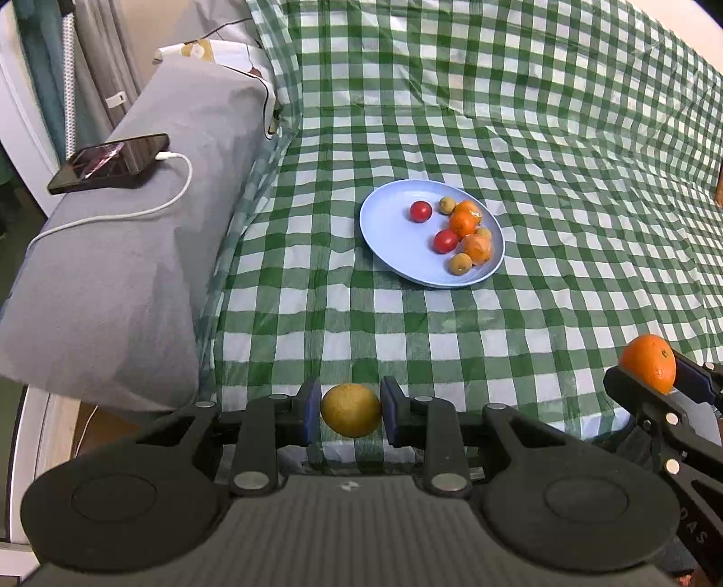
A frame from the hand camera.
Prompt: Estimate the distance that separates the spot at pixel (347,444) and the spot at pixel (186,342). (in inches)
Response: ~7.3 inches

Prompt: Estimate the distance that separates the spot at pixel (380,375) and the spot at pixel (498,274). (in inches)
Response: ~8.3 inches

Prompt: Estimate the distance that separates the spot at pixel (556,361) and the spot at pixel (476,168). (in inches)
Response: ~14.0 inches

Prompt: Tell me the depth offset from the spot at pixel (498,274) to the spot at pixel (352,184). (in inches)
Response: ~2.7 inches

